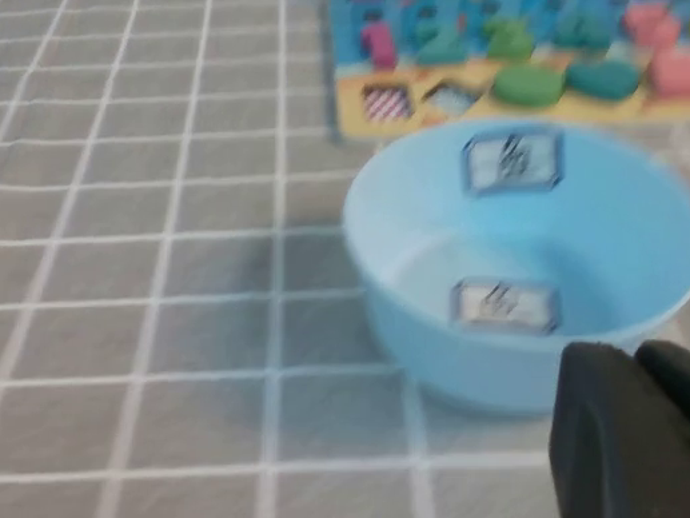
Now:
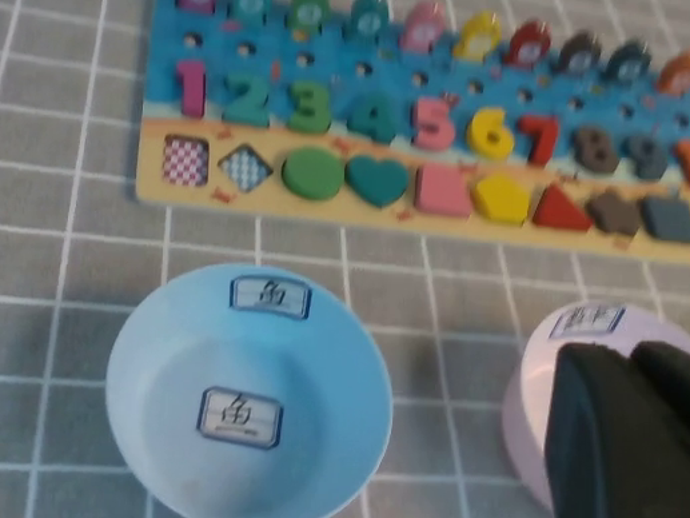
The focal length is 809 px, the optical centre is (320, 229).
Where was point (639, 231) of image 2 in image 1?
out of view
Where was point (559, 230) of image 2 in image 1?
out of view
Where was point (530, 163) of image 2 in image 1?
out of view
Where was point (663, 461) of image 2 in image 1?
on the gripper
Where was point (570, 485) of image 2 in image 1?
on the gripper
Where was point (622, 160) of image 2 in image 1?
out of view
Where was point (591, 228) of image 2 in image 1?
out of view
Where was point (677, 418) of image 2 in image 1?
on the gripper
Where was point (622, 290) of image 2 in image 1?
out of view
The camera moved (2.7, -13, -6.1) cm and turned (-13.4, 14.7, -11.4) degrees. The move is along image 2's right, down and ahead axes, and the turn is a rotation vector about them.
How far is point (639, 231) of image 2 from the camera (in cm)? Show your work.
Same point in image 1: out of view, so can't triangulate
Depth by eye: about 54.4 cm
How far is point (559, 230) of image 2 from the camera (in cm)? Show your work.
Same point in image 1: out of view, so can't triangulate
Depth by eye: about 52.1 cm
